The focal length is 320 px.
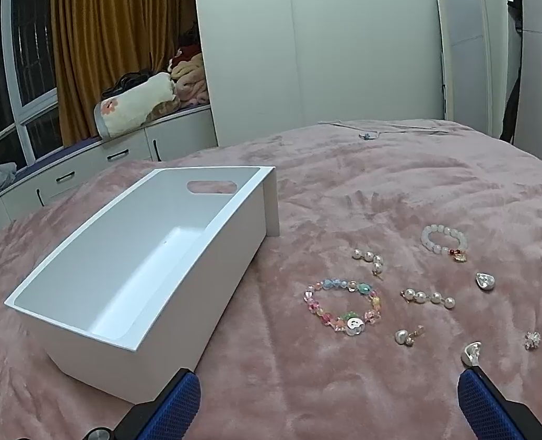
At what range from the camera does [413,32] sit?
52.89 inches

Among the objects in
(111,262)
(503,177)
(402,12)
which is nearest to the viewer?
(111,262)

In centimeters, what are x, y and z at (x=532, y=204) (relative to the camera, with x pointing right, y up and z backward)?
(42.6, 4.9, -40.6)

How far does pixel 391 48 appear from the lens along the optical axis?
4.489 ft

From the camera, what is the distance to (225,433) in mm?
204

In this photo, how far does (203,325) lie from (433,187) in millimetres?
440

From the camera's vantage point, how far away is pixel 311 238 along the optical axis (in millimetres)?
426

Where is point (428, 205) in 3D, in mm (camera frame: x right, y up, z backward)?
(243, 30, -461)

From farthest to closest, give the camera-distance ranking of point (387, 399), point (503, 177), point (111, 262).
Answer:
1. point (503, 177)
2. point (111, 262)
3. point (387, 399)

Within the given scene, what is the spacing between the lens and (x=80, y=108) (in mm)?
1835

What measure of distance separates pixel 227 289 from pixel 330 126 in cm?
68.6

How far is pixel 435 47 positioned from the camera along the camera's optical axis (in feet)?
4.581

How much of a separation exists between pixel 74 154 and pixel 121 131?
331 millimetres

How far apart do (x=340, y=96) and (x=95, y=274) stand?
137.9 cm

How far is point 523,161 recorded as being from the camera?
56.1 cm

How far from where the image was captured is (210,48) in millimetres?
1200

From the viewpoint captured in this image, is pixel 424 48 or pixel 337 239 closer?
pixel 337 239

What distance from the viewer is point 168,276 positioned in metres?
0.222

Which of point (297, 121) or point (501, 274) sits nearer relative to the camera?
point (501, 274)

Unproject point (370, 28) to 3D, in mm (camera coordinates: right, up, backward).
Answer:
(422, 952, -1306)

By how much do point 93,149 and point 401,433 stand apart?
1849 mm

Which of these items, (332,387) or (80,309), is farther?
(80,309)

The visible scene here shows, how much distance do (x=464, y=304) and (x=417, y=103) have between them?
5.063ft
